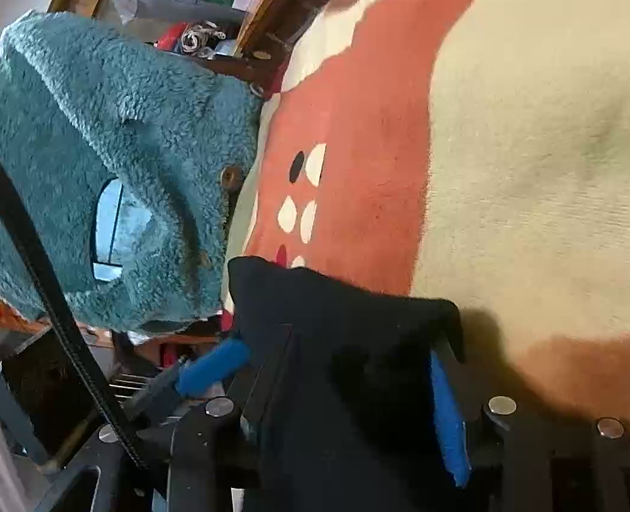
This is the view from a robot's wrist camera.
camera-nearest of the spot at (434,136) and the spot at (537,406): the spot at (537,406)
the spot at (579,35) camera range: 0.067 m
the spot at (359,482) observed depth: 0.117 m
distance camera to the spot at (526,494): 0.047 m
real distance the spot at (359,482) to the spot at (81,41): 0.567 m
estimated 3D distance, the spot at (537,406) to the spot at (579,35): 0.106 m
